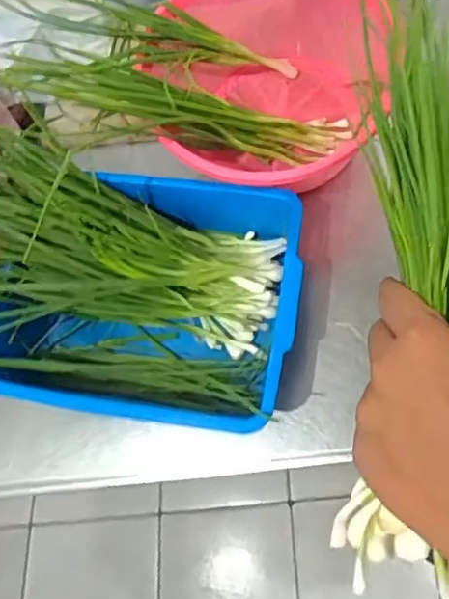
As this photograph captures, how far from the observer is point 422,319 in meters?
0.32

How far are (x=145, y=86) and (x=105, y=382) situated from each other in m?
0.31

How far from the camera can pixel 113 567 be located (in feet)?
4.77

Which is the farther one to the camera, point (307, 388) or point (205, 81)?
point (205, 81)

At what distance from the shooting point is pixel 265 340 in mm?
623

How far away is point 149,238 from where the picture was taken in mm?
589

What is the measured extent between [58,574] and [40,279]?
1.06 metres

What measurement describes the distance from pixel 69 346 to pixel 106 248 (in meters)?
0.14

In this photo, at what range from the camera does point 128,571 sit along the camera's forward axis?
1.45 m

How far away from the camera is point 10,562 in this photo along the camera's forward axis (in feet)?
4.93

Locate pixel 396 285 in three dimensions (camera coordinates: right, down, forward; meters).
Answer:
(0.111, -0.011, 0.359)

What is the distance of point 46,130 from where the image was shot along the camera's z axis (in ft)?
2.01

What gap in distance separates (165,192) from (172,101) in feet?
0.34

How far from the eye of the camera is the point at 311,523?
4.604ft

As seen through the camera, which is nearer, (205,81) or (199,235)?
(199,235)

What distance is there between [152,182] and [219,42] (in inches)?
7.37

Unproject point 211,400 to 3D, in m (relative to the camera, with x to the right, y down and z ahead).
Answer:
(-0.009, 0.095, 0.619)

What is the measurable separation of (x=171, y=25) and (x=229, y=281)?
0.29 m

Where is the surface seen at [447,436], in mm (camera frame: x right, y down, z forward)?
(111, 64, 289)

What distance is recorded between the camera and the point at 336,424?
593 mm
